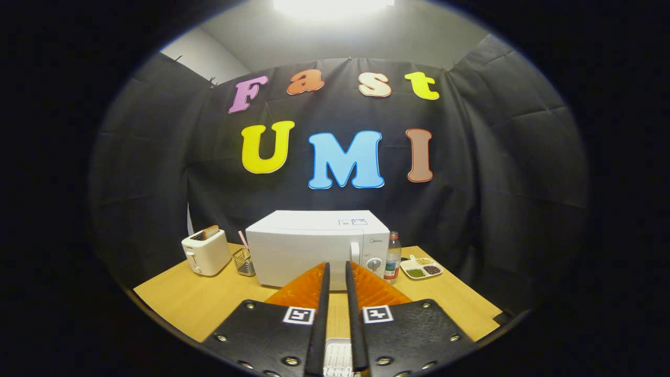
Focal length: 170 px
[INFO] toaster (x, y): (204,252)
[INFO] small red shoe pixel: not visible
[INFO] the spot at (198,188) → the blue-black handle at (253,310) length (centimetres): can't see any blue-black handle
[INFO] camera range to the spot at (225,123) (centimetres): 81.5
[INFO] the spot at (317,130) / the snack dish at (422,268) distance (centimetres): 85.1
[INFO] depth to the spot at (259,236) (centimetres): 42.6
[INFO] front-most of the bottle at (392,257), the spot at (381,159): bottle at (392,257)
